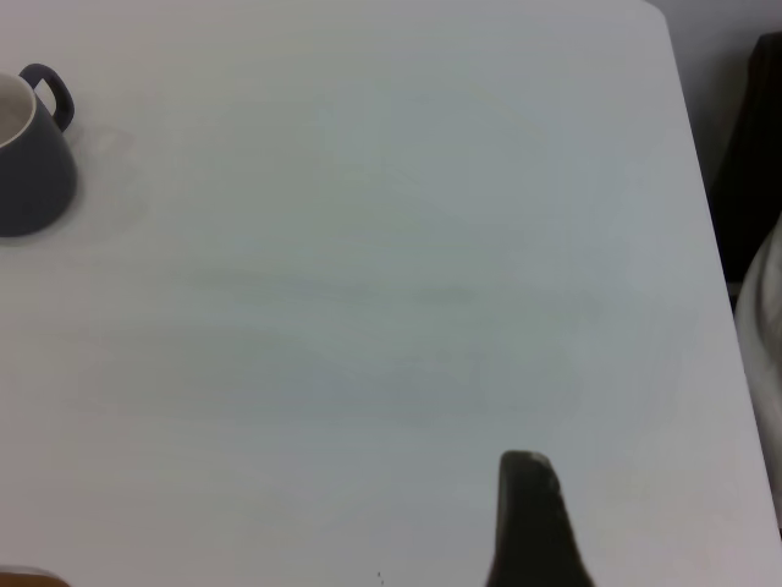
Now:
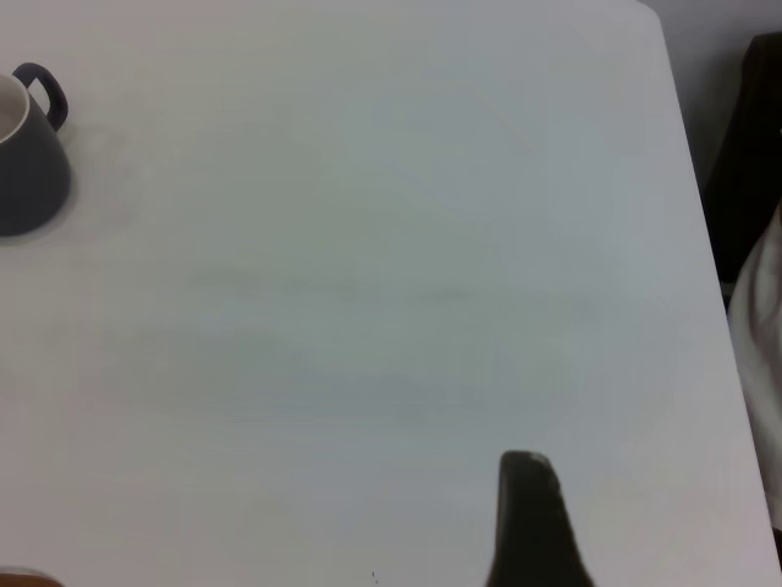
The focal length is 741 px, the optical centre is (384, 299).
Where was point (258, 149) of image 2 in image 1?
[262, 149]
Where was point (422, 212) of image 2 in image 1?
[426, 211]
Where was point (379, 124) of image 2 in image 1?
[383, 123]
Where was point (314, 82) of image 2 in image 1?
[318, 82]
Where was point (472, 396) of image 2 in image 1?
[476, 396]
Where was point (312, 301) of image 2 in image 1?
[316, 300]
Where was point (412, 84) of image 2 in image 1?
[416, 84]
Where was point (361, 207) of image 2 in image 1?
[365, 206]
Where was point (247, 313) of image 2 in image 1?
[251, 313]
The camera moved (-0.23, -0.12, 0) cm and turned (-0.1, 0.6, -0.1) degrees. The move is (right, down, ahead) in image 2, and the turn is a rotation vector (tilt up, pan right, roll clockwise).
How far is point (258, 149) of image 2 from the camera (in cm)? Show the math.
In image 1: (262, 149)
Lens distortion: small
Without the rotation = (262, 149) rotated by (0.1, -0.6, 0.1) degrees = (254, 147)
Shift in x = 254 − 258 = -4 px, too small to triangulate
Estimated depth ≈ 57.5 cm
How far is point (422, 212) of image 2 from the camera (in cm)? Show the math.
In image 1: (426, 211)
Lens distortion: small
Without the rotation = (426, 211) rotated by (0.1, -0.6, 0.1) degrees = (418, 210)
Shift in x = 418 − 422 = -4 px, too small to triangulate
Estimated depth ≈ 55.2 cm
